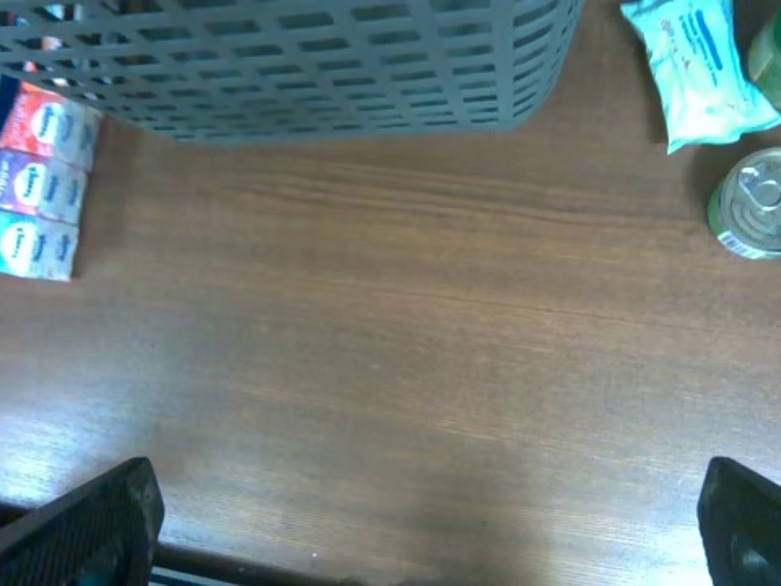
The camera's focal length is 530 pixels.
Q: From the wrist camera's view, on which side of the gripper, left or right, could another object sit while sharing the teal packet @ (x=718, y=108)'s side?
A: right
Q: Which edge of the photo, left or right, is the teal packet @ (x=718, y=108) nearer to?
A: right
Q: If something struck the tin can @ (x=775, y=197) on its right as seen in the photo, would the tin can @ (x=775, y=197) move toward the middle or the edge of the frame?
A: the middle
